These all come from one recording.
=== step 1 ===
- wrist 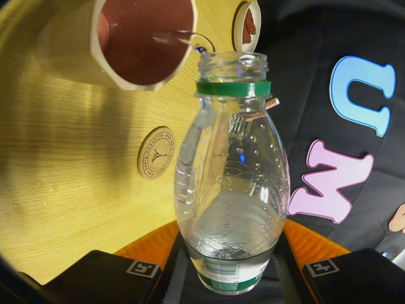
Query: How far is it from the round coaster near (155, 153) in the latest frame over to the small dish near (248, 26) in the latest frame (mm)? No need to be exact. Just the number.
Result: 478
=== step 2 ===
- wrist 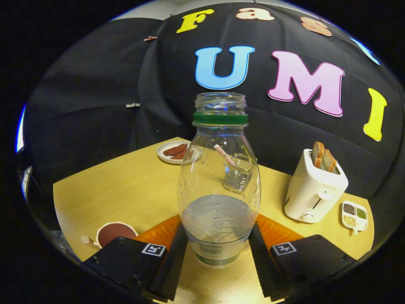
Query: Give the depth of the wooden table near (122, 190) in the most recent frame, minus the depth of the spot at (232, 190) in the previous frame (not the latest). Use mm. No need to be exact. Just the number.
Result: 280
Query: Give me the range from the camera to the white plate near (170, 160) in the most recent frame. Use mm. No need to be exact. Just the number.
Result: 536
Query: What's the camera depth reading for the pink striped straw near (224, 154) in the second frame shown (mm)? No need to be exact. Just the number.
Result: 79
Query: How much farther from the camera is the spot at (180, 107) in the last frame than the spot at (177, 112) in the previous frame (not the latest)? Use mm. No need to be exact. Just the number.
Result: 479
